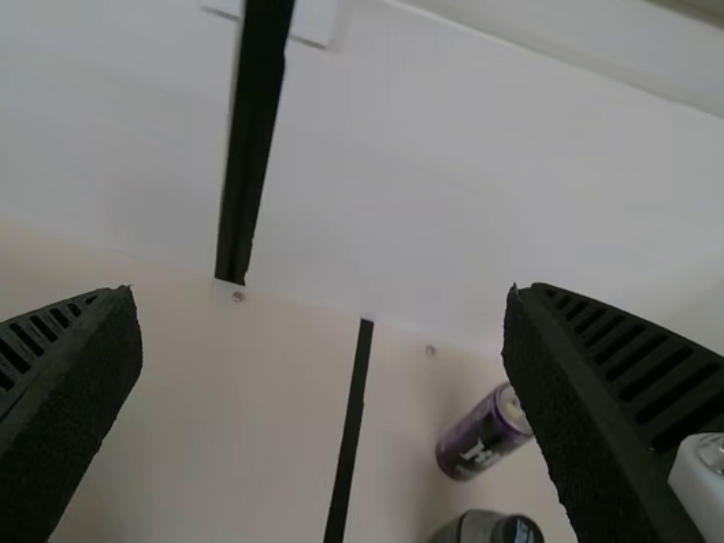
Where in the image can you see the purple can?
(481, 434)

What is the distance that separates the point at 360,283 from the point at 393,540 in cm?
28.3

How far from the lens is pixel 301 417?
23.78 inches

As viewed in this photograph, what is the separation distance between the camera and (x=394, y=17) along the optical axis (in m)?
0.401

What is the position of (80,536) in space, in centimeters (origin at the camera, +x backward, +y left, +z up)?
(-47.9, 25.3, -23.8)

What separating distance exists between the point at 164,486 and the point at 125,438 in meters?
0.064

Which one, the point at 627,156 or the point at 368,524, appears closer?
the point at 627,156

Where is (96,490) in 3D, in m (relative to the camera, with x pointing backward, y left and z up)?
(-0.505, 0.251, -0.207)

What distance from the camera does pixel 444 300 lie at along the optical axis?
65.6cm

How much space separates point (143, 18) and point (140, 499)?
432mm

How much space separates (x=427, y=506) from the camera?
0.585m

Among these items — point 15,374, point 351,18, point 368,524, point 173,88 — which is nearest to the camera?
point 15,374

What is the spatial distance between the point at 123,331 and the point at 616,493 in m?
0.091

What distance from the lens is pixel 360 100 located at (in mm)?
459

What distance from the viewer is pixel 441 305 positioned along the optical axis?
0.666 meters

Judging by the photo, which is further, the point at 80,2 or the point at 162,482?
the point at 162,482

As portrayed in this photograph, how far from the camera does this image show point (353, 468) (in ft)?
1.926

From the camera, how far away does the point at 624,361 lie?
85mm
